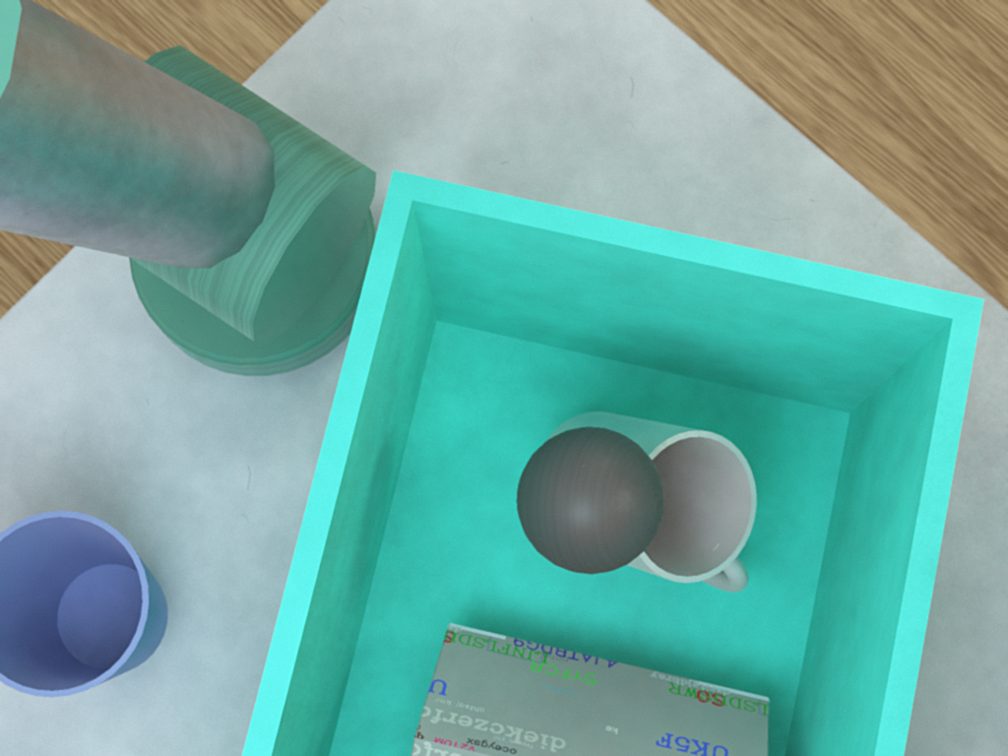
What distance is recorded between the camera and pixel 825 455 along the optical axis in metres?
0.895

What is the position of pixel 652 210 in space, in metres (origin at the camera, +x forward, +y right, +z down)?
(0.929, 0.085, -0.097)

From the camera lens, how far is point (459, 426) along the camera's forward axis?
900mm

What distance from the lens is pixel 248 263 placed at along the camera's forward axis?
75.6 cm

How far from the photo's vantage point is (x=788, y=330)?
0.764 m

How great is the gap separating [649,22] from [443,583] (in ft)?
1.149

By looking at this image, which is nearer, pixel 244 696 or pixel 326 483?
pixel 326 483

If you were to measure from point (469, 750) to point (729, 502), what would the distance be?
179mm

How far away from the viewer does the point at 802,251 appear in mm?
923

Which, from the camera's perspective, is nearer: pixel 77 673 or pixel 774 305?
pixel 774 305

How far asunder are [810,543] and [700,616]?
0.240 ft

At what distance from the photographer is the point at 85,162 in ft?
1.800

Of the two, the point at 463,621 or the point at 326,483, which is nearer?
the point at 326,483

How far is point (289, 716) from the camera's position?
681 millimetres

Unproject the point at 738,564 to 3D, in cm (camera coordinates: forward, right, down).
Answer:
(80.7, 11.7, 9.3)

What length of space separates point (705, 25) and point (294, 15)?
16.91 inches

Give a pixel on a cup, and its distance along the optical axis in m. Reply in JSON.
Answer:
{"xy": [74, 604], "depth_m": 0.881}

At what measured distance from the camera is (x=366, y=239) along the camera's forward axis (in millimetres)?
890
